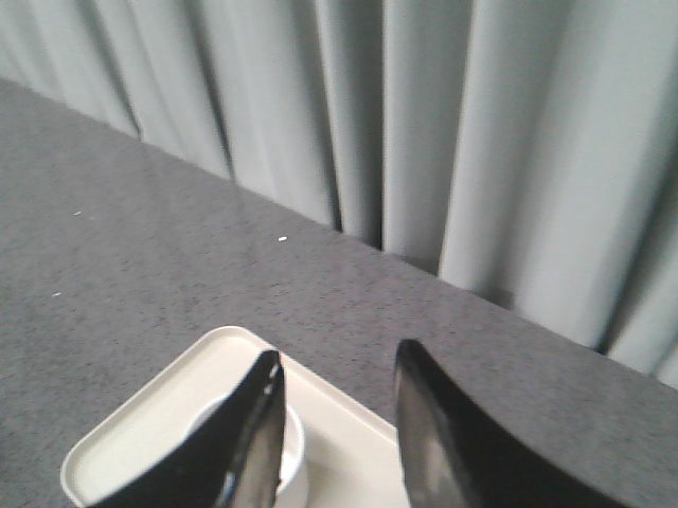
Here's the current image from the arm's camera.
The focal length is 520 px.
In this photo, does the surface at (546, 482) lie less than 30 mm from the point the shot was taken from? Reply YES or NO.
NO

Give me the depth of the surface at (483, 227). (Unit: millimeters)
~565 mm

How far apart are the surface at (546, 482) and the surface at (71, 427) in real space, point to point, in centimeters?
~54.4 cm

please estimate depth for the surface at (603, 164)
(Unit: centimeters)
~43.9 cm

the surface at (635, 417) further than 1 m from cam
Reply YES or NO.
NO

